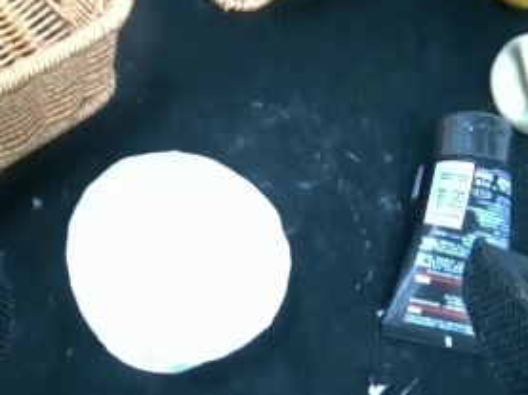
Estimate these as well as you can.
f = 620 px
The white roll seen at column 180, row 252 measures 0.104 meters across.
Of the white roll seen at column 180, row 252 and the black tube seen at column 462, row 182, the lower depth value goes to the white roll.
